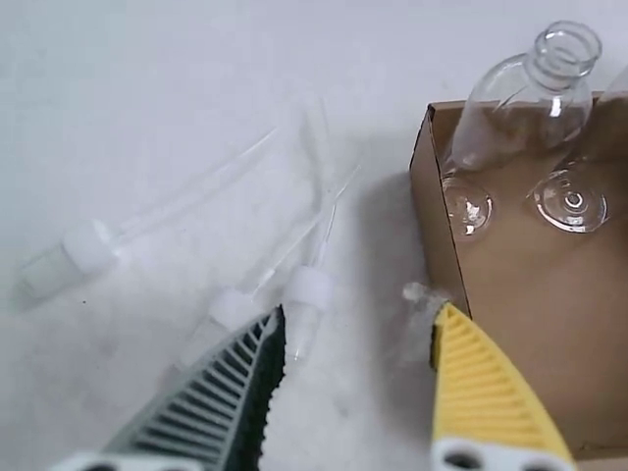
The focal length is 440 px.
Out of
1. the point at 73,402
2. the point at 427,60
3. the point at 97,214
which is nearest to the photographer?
the point at 73,402

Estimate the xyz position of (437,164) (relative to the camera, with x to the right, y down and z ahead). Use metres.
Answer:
(0.054, -0.033, 0.196)

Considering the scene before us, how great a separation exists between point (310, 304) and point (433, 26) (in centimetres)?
20.1

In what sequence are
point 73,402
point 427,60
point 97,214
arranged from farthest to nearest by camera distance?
point 427,60 → point 97,214 → point 73,402

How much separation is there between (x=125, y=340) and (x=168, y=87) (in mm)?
150

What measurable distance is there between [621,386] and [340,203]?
15.2 centimetres

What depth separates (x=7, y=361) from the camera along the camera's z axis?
0.652 ft

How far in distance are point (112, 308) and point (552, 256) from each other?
214mm

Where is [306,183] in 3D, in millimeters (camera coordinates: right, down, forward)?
(-4, -29, 238)

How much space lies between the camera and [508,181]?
0.233 m

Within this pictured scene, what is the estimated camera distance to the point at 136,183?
9.34 inches

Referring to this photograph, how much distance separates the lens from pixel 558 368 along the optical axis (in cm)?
19.7

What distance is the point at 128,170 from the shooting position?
0.241 m

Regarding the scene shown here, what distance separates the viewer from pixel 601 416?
18.9 cm

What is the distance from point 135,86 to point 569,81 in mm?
228

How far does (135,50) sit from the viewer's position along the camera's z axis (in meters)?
0.278

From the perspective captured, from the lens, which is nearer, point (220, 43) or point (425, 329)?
point (425, 329)

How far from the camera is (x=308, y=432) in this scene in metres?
0.187

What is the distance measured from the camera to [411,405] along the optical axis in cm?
19.2

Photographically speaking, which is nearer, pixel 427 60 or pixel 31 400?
pixel 31 400

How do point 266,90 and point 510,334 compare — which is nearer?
point 510,334

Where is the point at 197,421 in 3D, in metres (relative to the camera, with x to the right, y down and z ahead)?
(-0.023, 0.036, 0.087)

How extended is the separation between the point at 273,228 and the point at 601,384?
165mm
